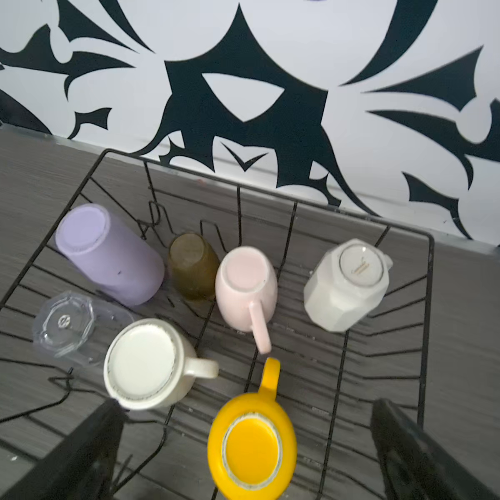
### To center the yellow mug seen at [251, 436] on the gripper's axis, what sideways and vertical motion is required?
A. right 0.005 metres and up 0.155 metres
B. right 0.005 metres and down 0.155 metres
B

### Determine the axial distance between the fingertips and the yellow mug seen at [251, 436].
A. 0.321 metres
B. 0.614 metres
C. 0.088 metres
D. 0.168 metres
C

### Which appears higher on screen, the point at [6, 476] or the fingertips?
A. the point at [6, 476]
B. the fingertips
B

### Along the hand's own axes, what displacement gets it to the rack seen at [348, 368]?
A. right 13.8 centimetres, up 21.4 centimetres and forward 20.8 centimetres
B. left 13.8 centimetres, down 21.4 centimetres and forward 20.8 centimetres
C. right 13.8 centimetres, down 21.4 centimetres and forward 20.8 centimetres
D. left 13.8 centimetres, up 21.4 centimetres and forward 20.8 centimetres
C

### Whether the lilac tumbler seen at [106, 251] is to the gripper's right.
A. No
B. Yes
A

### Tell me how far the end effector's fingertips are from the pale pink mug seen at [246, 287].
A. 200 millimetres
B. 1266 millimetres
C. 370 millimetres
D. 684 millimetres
A

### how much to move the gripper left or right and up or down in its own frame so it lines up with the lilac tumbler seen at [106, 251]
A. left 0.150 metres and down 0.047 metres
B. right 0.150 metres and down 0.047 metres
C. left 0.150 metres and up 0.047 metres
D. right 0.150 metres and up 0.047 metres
A

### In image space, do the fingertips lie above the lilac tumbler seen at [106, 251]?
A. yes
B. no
B

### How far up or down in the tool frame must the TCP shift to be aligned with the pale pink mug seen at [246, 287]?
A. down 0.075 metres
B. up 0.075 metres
A

